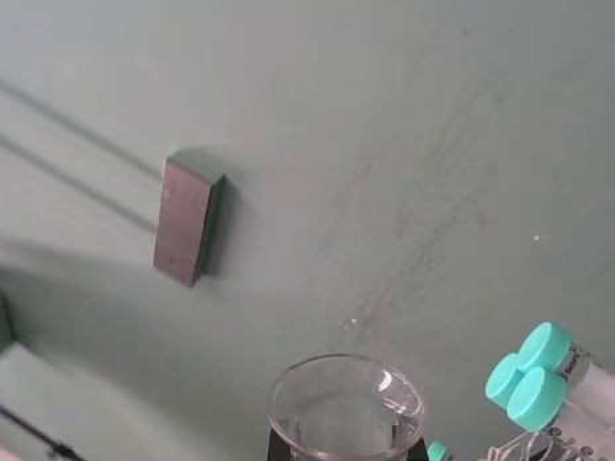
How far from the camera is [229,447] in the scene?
1.422 meters

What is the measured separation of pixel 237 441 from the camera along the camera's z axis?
1377 millimetres

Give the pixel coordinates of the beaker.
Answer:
[343, 448]

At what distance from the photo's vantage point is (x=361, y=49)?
0.636 metres

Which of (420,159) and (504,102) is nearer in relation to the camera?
(504,102)

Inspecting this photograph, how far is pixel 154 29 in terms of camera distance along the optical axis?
747mm

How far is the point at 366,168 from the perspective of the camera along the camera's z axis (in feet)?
2.380

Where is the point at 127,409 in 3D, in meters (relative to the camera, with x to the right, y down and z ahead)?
(-0.550, 0.551, 1.566)

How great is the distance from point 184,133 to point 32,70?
0.307 m

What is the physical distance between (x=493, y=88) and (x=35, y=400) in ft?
6.362

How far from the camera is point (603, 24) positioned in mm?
519

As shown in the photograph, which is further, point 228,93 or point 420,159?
point 228,93

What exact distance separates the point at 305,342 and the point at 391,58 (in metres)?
0.575

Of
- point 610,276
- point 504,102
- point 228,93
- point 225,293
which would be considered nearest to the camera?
point 504,102

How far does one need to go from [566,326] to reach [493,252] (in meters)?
0.155

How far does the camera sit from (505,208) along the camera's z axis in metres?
0.670

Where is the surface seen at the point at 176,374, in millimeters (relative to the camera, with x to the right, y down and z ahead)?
(-330, 364, 1299)

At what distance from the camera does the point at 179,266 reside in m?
0.986
